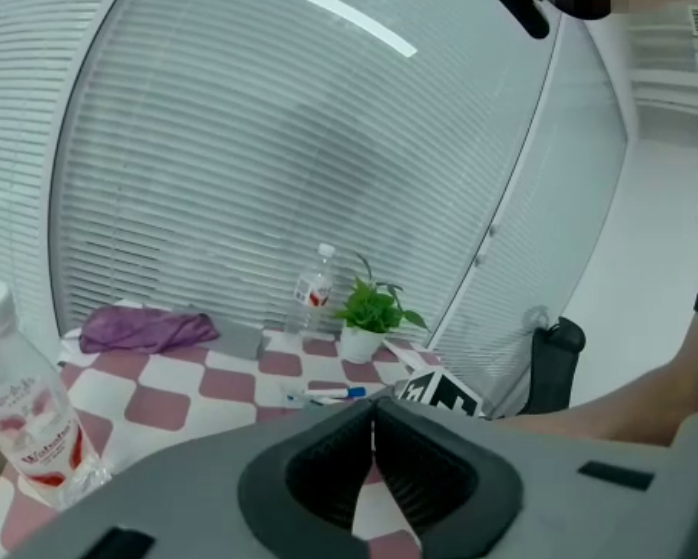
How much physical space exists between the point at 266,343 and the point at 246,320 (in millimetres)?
108

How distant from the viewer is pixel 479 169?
57.7 centimetres

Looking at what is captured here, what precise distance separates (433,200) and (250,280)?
49.9 cm

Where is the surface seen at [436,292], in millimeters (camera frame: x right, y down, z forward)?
(277, 41, 701)

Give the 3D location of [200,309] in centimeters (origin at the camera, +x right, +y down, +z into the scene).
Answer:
(-34.2, 6.6, 48.7)

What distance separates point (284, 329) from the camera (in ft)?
1.684

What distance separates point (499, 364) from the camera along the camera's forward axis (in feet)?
3.605

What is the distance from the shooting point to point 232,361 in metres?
0.387

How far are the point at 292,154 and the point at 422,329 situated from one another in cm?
63.3

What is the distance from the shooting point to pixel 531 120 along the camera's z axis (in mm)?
550

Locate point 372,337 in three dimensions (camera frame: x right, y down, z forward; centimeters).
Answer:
(4.8, 12.2, 47.8)

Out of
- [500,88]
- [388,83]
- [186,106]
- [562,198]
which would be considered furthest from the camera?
[562,198]

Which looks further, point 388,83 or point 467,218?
point 467,218

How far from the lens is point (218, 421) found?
0.269 meters

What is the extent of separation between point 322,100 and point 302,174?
0.161 meters

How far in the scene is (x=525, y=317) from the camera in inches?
38.77

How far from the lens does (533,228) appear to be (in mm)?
751

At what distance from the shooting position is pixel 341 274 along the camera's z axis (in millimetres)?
578

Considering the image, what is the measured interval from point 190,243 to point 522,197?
3.277ft

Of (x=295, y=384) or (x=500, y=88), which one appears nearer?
(x=295, y=384)

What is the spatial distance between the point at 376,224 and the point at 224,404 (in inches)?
18.94

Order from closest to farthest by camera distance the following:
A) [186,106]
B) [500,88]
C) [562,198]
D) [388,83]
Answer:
1. [186,106]
2. [388,83]
3. [500,88]
4. [562,198]

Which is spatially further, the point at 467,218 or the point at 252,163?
the point at 467,218
